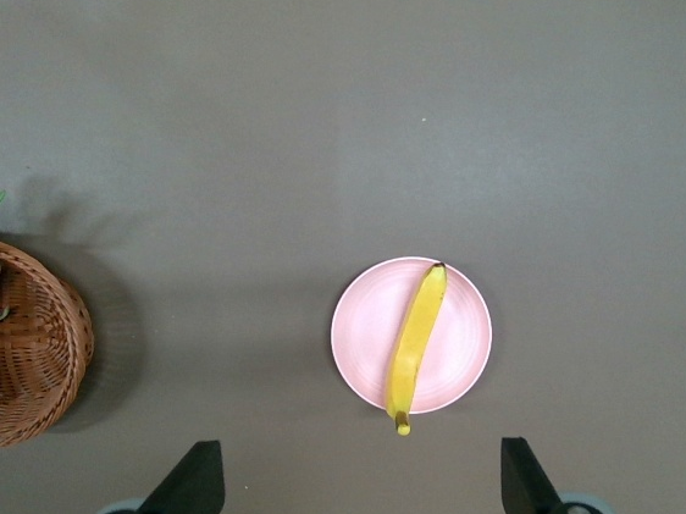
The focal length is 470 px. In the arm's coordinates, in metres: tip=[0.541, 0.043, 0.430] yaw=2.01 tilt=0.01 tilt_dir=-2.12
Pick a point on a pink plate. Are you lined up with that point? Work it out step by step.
Pink plate: pixel (370, 311)
Going straight down, the gripper lands at: (382, 286)
Offset right in the picture: about -0.016 m
Offset up in the picture: about -0.031 m
Picture right, in the arm's axes = (cos(yaw), sin(yaw)) = (cos(2.01), sin(2.01)) = (-0.425, 0.905)
Picture up, in the arm's axes = (-sin(yaw), cos(yaw)) = (-0.905, -0.425)
Move = offset right * picture right + offset up * picture up = -0.016 * (-0.425, 0.905) + (-0.031) * (-0.905, -0.425) = (0.035, -0.001) m
Target = tip + move = (0.541, 0.043) + (0.035, -0.001) = (0.576, 0.042) m
Length of the move = sqrt(0.035^2 + (-0.001)^2) = 0.035 m
Lined up (within 0.02 m)? 0.035 >= 0.02, so no
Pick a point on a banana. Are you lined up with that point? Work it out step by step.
Banana: pixel (424, 305)
Going straight down, the gripper lands at: (382, 286)
Offset right in the picture: about 0.049 m
Offset up in the picture: about -0.020 m
Picture right, in the arm's axes = (cos(yaw), sin(yaw)) = (cos(2.01), sin(2.01)) = (-0.425, 0.905)
Picture up, in the arm's axes = (-sin(yaw), cos(yaw)) = (-0.905, -0.425)
Move = offset right * picture right + offset up * picture up = 0.049 * (-0.425, 0.905) + (-0.020) * (-0.905, -0.425) = (-0.003, 0.053) m
Target = tip + move = (0.541, 0.043) + (-0.003, 0.053) = (0.538, 0.096) m
Length of the move = sqrt((-0.003)^2 + 0.053^2) = 0.053 m
Lined up (within 0.02 m)? 0.053 >= 0.02, so no
